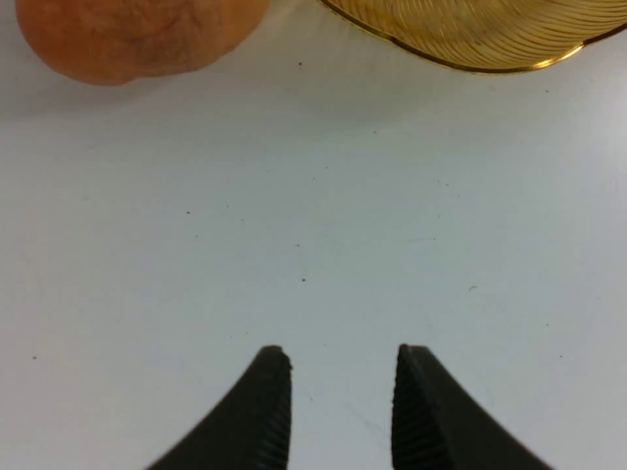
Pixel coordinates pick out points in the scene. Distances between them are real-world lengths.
Input: Quick check: how far is the spot at 263,181 from the spot at 12,313?
Output: Roughly 118 mm in a straight line.
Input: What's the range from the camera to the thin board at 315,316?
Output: I can't answer that: there isn't a thin board in the photo.
